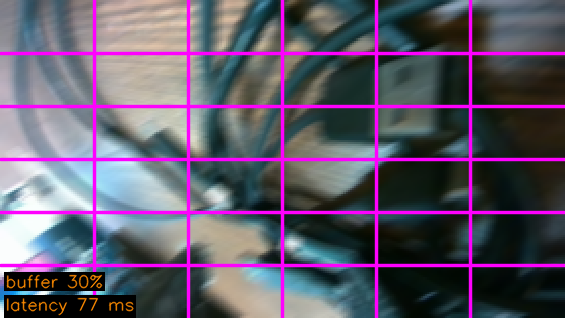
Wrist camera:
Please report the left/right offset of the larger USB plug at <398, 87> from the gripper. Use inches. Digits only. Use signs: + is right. +0.9
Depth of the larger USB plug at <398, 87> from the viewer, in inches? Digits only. 2.2
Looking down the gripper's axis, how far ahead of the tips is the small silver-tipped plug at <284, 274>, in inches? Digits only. 0.8
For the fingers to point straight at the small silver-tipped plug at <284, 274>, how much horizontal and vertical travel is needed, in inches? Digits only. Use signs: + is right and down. (+0.1, +1.1)
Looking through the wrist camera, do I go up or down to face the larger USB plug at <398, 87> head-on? up
